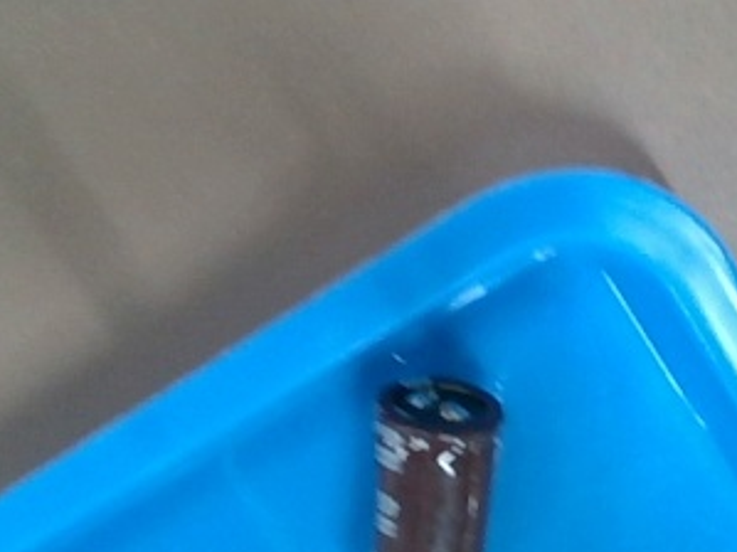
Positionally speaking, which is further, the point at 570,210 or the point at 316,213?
the point at 316,213

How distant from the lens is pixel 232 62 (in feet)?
0.72

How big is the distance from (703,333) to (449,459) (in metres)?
0.06

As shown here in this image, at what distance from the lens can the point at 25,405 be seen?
0.827 ft

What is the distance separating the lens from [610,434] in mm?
227

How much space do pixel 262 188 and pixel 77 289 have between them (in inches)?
2.15

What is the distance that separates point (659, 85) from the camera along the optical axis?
0.21 meters

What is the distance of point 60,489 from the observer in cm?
21.5

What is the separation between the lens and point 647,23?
0.666 ft

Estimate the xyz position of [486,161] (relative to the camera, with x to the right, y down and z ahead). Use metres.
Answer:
(0.027, -0.026, 0.217)

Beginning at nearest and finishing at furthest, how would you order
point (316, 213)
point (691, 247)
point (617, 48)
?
point (691, 247) → point (617, 48) → point (316, 213)

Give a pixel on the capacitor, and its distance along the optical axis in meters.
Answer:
(432, 518), 0.209 meters

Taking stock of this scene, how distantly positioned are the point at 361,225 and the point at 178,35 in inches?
2.30

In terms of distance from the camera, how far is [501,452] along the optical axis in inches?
9.13

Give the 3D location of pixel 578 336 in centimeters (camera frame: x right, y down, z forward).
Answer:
(4.9, 1.4, 22.0)

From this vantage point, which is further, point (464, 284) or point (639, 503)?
point (639, 503)

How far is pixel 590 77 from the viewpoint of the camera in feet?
0.68

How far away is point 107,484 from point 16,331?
56mm
